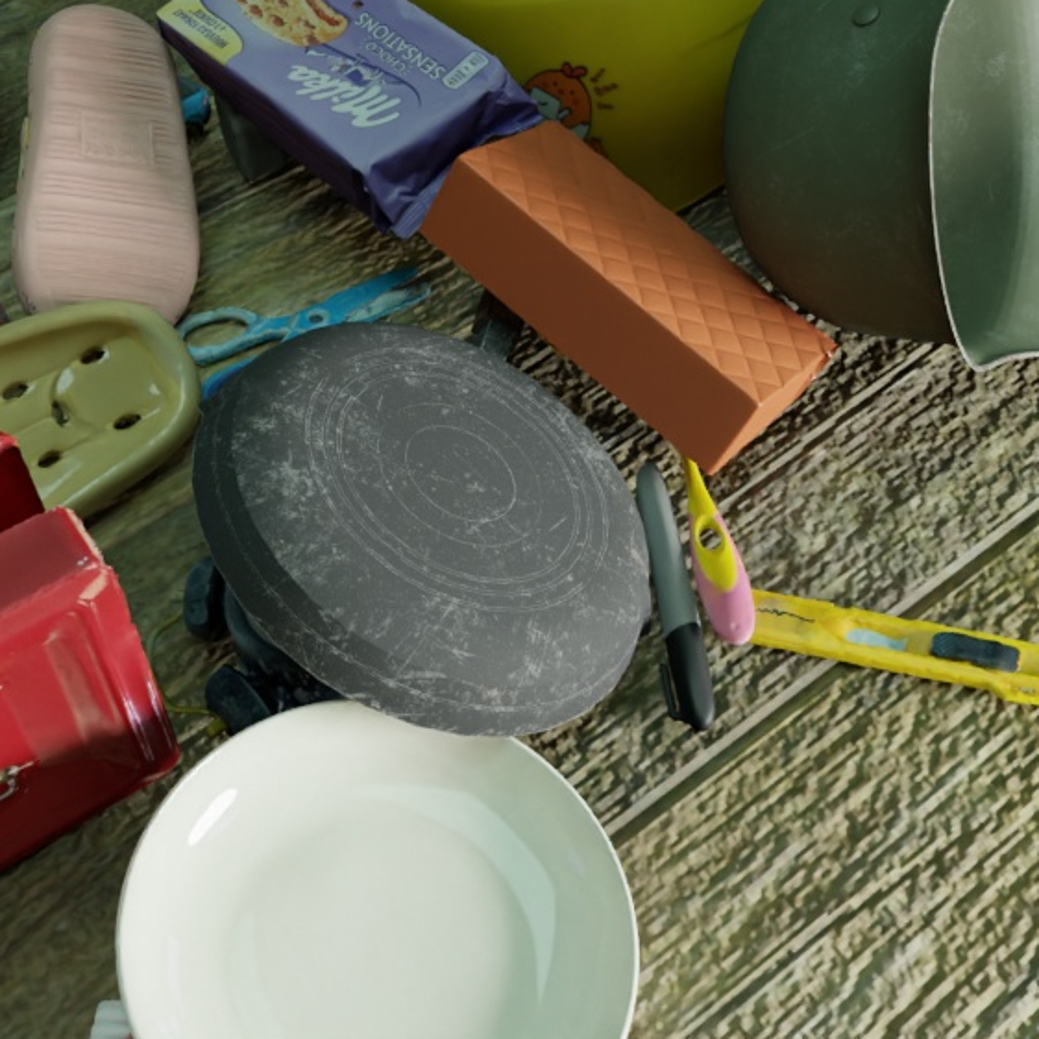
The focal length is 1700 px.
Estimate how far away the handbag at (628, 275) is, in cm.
77.6
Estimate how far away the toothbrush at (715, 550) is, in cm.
73.7
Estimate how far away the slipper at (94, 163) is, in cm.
87.4
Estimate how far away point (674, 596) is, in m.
0.714
